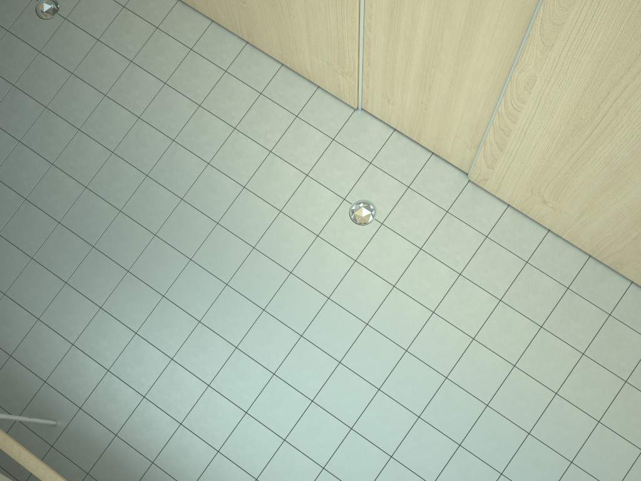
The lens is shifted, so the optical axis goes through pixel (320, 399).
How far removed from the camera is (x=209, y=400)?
3.64 metres

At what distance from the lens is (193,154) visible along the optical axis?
152 inches

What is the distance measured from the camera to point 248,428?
3603mm

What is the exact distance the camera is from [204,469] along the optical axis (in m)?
3.59

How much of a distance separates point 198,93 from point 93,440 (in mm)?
2620

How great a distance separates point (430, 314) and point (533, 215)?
0.96m

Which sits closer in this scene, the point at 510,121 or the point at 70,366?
the point at 510,121

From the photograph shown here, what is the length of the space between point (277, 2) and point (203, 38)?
2.93 ft

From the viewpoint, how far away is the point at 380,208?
3721 mm

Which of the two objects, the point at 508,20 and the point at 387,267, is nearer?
the point at 508,20

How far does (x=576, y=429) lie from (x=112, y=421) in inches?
122

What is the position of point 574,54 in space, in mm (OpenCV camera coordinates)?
(1136, -1543, 2380)

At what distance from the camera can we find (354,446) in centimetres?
355

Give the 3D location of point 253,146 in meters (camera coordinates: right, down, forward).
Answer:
(-0.48, -1.82, 3.82)

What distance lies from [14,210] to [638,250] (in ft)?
13.9

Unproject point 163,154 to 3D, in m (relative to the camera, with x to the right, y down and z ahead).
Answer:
(-1.14, -1.78, 3.86)

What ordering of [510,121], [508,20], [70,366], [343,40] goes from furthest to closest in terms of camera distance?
[70,366], [343,40], [510,121], [508,20]

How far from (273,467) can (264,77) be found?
2.82m

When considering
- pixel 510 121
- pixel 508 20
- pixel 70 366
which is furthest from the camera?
pixel 70 366

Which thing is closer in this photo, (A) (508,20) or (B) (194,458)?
(A) (508,20)

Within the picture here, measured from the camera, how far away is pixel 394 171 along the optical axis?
3.74 meters

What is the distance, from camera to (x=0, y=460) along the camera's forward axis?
12.1ft

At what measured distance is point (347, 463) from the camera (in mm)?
3538
